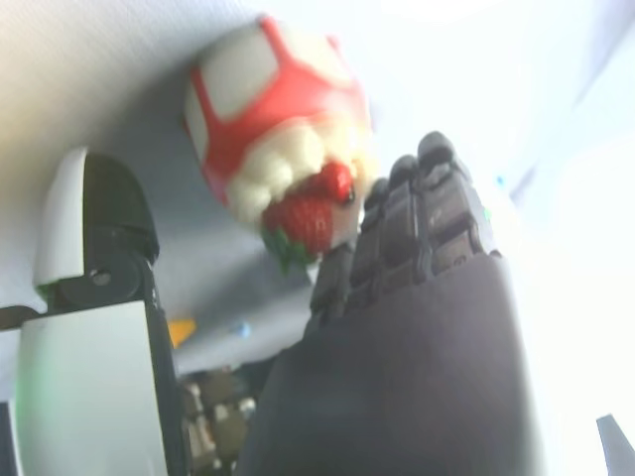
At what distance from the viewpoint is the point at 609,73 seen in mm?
234

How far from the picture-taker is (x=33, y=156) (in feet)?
0.360

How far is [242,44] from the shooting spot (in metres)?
0.102

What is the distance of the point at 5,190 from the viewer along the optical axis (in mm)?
116

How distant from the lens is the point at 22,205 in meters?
0.125

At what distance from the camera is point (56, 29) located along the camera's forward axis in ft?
0.273

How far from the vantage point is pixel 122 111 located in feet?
0.365

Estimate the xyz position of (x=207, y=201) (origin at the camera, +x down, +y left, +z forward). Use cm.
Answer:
(-2.7, 7.0, 17.4)

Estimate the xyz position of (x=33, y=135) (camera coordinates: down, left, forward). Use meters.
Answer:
(-0.038, 0.099, 0.103)

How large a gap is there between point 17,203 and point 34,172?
1.9 cm

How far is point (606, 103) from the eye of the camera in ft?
0.817

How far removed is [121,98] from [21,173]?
0.153 feet

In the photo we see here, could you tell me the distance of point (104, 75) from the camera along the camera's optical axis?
0.325 feet

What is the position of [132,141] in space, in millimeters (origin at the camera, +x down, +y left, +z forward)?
(-42, 78, 123)
